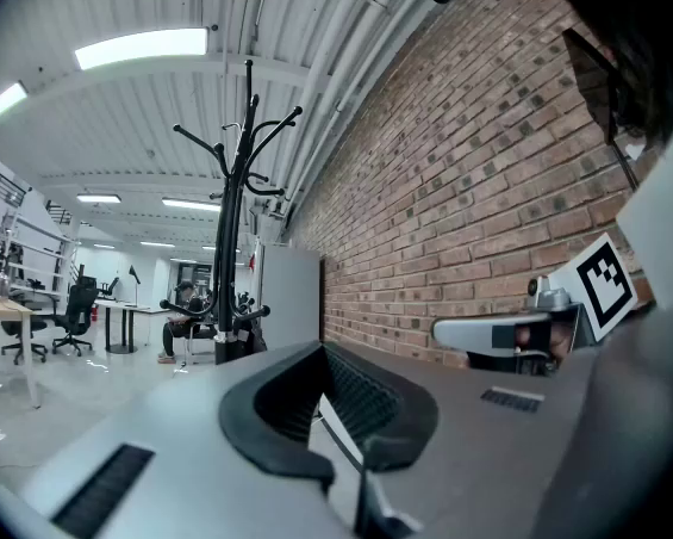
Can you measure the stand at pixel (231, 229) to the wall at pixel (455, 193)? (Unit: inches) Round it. Roughly 29 inches in a straight line.
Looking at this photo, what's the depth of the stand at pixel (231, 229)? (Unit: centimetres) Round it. 38 centimetres, roughly.
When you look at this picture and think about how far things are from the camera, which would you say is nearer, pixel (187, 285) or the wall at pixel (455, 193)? The wall at pixel (455, 193) sits closer.
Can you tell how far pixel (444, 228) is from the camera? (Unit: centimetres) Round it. Estimated at 61 centimetres.
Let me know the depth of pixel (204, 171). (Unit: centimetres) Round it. 221 centimetres.
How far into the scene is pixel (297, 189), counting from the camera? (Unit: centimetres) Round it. The depth is 230 centimetres.
